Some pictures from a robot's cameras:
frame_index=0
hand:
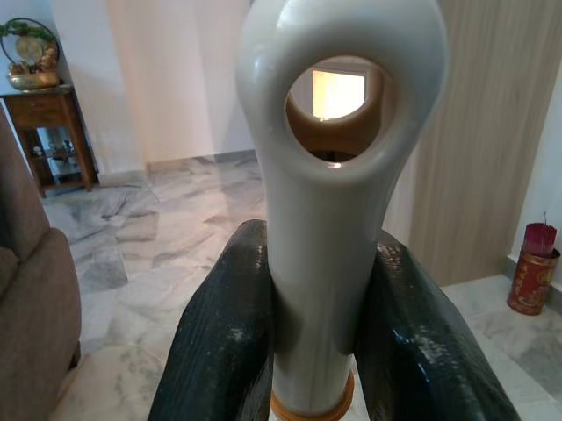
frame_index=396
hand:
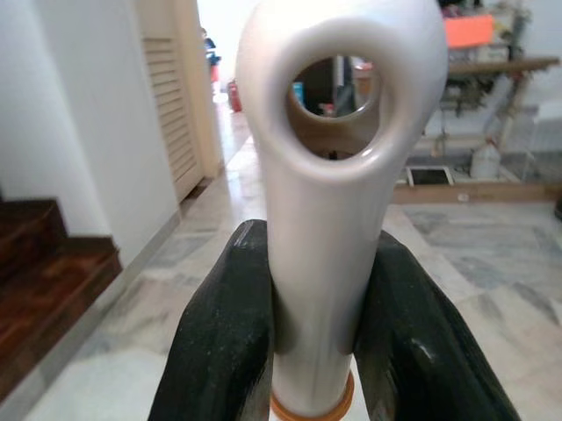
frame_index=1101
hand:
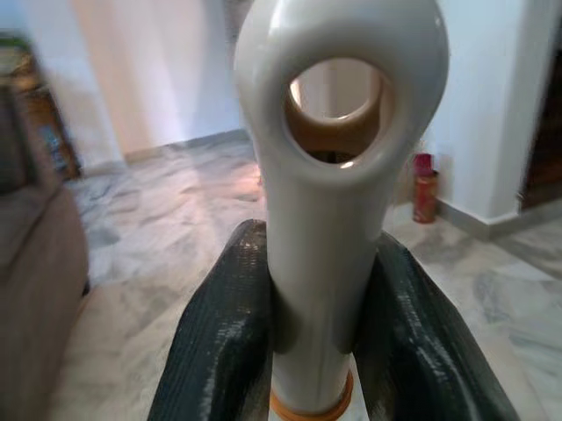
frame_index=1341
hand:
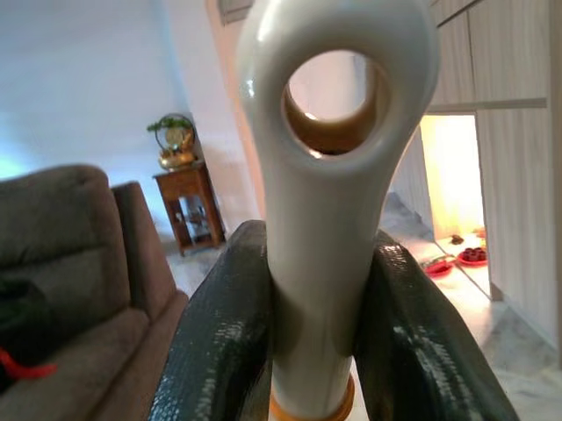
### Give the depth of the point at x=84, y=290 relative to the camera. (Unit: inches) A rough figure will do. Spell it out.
Thirty-two inches

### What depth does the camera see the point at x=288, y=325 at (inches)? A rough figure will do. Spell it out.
Three inches

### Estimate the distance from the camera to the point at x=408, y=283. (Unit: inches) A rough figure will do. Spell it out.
Three inches

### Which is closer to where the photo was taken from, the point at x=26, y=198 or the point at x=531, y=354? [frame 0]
The point at x=26, y=198

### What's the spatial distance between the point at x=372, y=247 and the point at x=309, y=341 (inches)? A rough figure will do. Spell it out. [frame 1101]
One inch

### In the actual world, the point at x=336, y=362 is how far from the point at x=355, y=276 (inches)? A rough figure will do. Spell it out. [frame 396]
One inch

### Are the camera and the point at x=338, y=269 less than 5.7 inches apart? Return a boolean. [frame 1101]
True

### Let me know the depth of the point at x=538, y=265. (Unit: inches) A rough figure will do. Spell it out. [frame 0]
Forty-two inches

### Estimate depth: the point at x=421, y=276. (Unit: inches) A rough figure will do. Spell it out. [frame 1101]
Three inches

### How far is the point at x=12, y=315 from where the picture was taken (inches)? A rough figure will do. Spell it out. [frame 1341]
Twenty-nine inches

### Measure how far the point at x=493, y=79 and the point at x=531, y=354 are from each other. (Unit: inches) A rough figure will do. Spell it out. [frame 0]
Thirty-one inches

